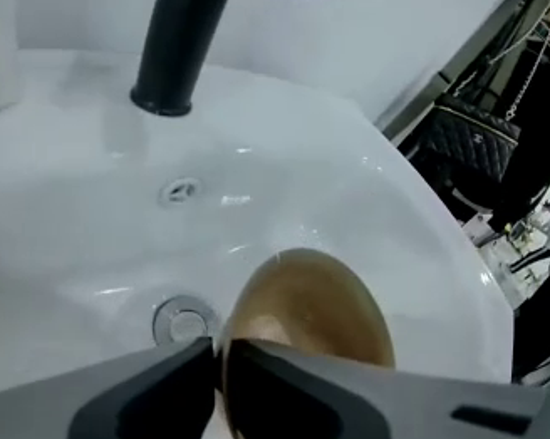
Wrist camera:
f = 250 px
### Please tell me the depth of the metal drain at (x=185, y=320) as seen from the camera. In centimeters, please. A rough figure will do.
21 centimeters

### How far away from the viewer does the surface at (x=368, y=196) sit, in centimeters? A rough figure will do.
30 centimeters

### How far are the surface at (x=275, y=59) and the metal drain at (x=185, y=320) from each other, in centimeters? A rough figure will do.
30 centimeters

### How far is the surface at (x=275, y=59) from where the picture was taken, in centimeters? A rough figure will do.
27 centimeters

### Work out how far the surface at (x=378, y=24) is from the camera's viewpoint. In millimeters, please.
304 millimeters

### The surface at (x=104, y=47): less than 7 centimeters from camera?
no

